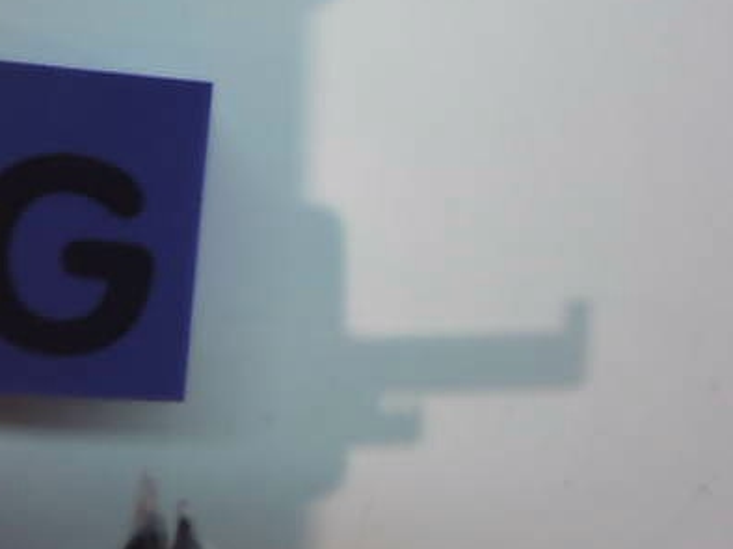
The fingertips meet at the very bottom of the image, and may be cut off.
[INFO] the blue block horizontal side vs hand: Left
[INFO] the blue block offset above or below gripper aim (wrist camera): Up: 1.1 cm
[INFO] the blue block camera distance: 13.9 cm
